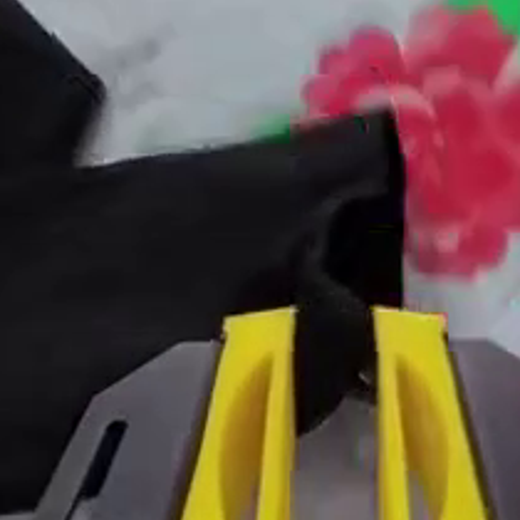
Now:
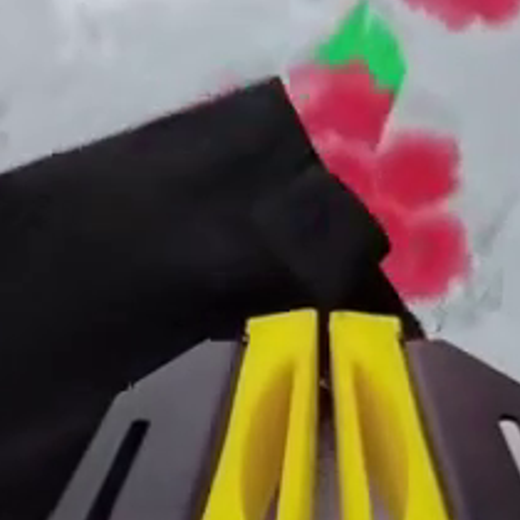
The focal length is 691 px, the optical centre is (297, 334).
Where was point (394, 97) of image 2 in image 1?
[516, 41]
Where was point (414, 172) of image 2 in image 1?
out of view
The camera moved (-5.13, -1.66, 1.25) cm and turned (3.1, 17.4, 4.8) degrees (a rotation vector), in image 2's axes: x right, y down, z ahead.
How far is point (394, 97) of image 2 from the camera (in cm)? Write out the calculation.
Same point in image 1: (516, 41)
Lens distortion: too large to triangulate
Depth ~ 33.6 cm
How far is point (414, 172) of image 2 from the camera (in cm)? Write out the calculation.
Same point in image 1: out of view, so can't triangulate
Depth ~ 32.9 cm
